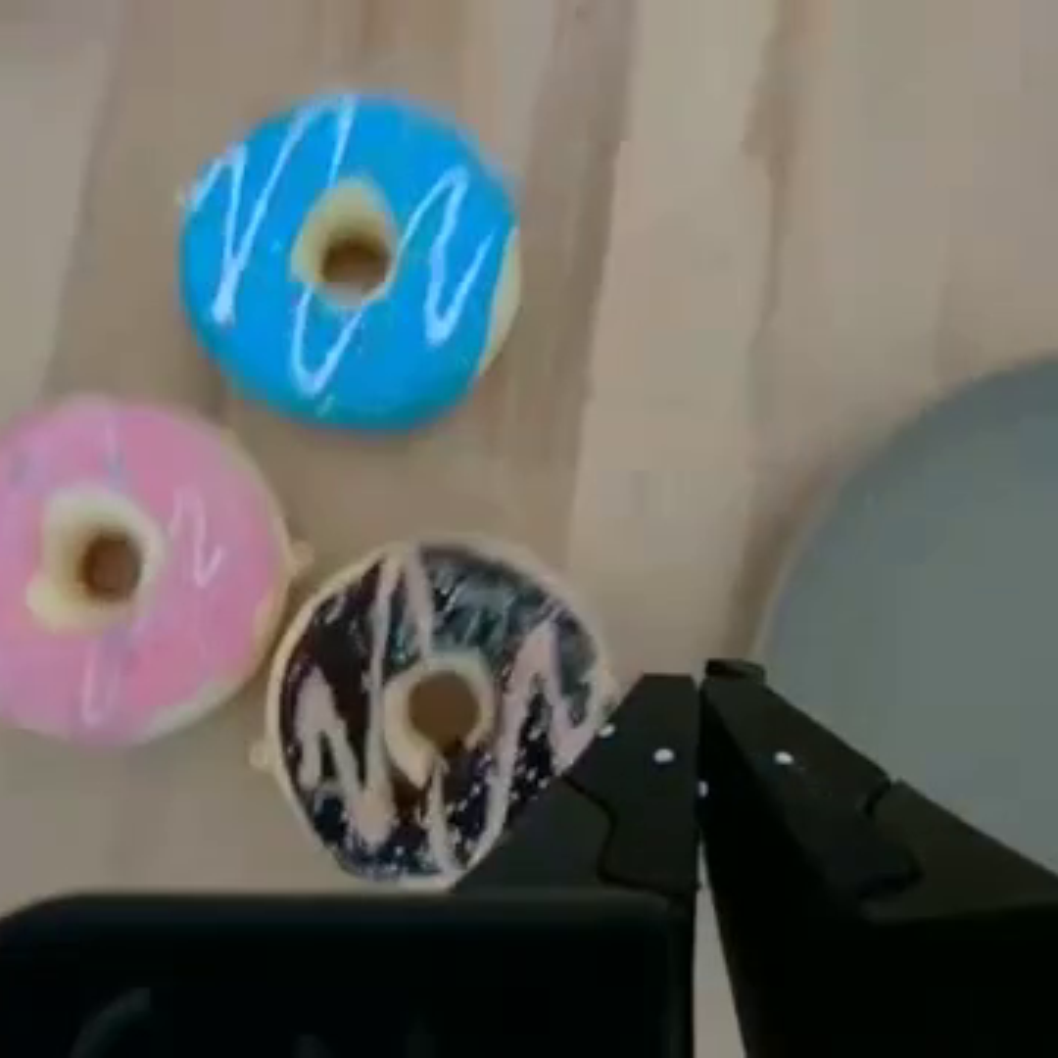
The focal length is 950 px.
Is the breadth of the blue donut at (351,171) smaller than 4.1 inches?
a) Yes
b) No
a) Yes
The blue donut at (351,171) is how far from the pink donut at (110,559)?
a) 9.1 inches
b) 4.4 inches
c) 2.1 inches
b) 4.4 inches
